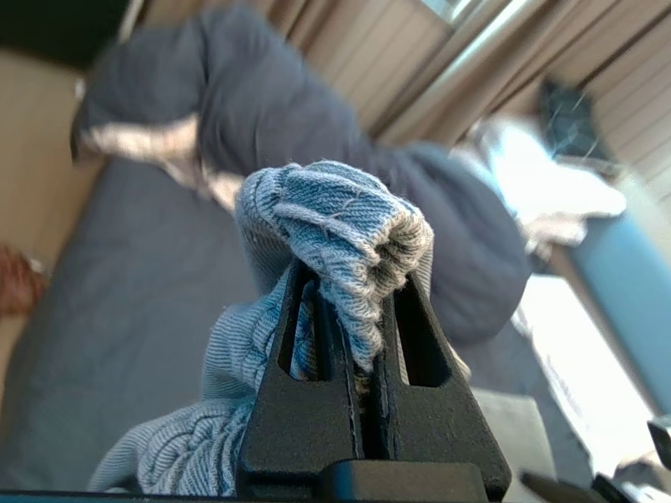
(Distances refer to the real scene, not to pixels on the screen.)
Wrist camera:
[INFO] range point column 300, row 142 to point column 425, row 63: 4 ft
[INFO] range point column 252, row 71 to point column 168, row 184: 1 ft
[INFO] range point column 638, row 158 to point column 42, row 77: 8 ft
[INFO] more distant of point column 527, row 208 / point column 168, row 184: point column 527, row 208
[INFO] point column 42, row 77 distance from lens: 6 ft
